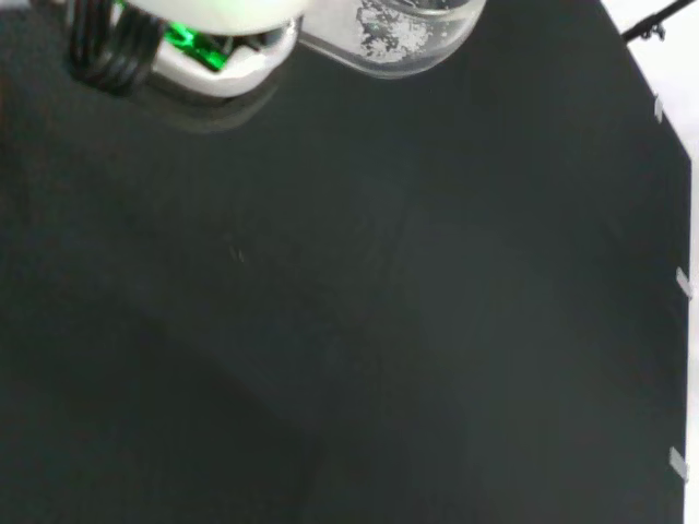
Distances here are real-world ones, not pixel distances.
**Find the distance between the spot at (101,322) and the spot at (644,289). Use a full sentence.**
In the real scene, the spot at (101,322) and the spot at (644,289) are separated by 0.659 m, point to point.

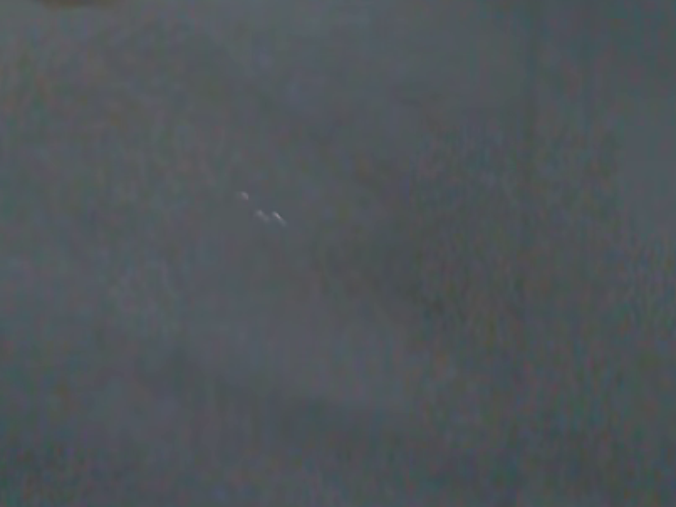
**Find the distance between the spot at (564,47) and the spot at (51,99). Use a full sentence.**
In the real scene, the spot at (564,47) and the spot at (51,99) are separated by 0.246 m, point to point.

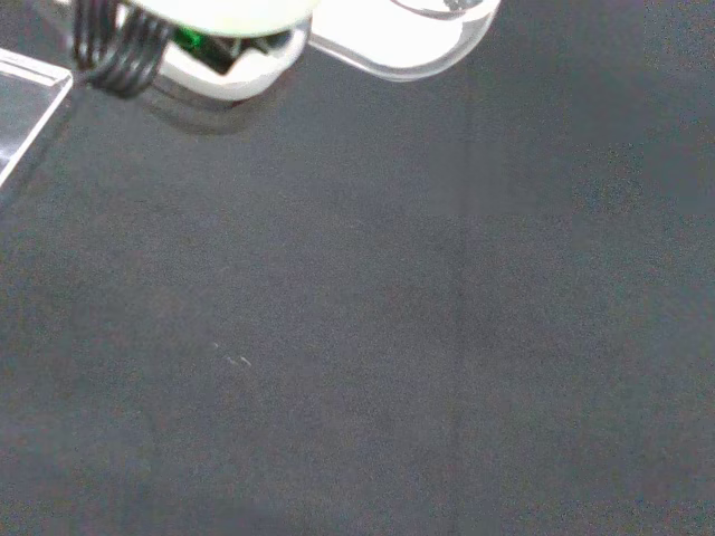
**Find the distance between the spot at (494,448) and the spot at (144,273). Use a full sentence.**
In the real scene, the spot at (494,448) and the spot at (144,273) are separated by 0.175 m, point to point.

